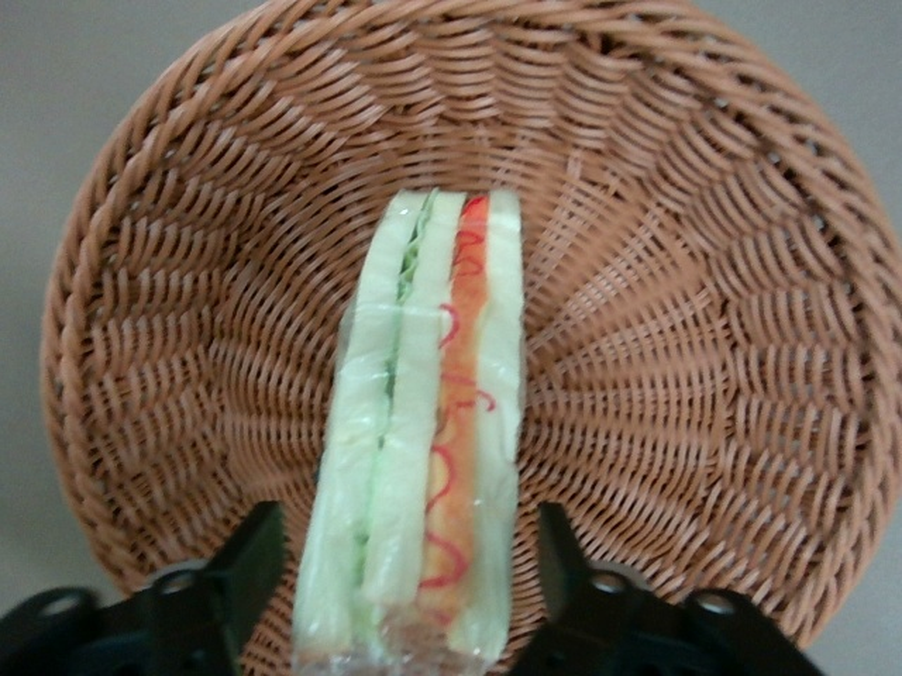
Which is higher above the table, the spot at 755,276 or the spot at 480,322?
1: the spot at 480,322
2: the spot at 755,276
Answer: 1
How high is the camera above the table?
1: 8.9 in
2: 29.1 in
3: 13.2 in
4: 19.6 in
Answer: 1
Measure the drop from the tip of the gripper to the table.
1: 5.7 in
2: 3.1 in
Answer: 2
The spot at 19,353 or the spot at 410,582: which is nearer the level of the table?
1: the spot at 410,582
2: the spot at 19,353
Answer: 2
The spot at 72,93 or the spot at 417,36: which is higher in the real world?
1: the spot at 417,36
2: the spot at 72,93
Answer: 1
